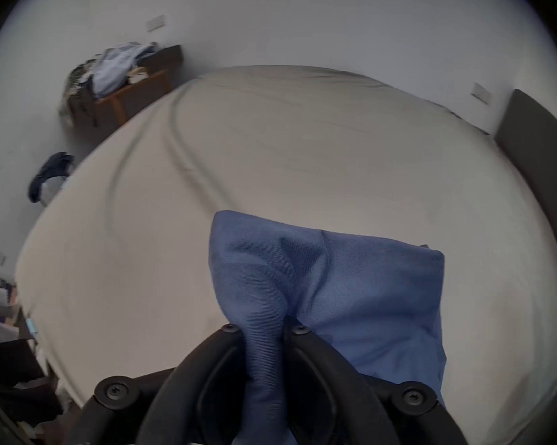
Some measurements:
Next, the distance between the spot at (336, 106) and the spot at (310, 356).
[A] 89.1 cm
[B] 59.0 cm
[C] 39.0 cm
B
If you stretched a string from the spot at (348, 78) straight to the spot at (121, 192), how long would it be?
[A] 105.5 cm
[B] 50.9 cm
A
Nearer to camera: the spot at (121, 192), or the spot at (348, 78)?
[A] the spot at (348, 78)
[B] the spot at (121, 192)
B
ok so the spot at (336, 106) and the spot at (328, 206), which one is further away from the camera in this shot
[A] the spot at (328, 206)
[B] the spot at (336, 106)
B
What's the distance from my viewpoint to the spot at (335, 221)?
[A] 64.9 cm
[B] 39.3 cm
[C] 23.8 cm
C
